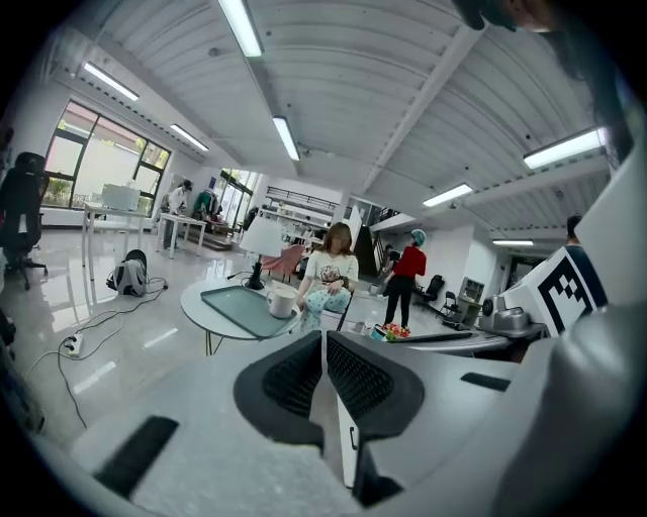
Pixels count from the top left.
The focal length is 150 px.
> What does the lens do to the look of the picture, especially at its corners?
The wide fisheye lens bends straight lines and leaves the corners dark.
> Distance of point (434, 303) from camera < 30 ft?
Yep
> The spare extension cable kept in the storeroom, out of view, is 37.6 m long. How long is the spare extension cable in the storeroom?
37.6 m
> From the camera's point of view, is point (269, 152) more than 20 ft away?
Nope
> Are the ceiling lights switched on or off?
Switched on
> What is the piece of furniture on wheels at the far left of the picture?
A black office chair
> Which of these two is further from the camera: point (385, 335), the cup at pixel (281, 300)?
point (385, 335)
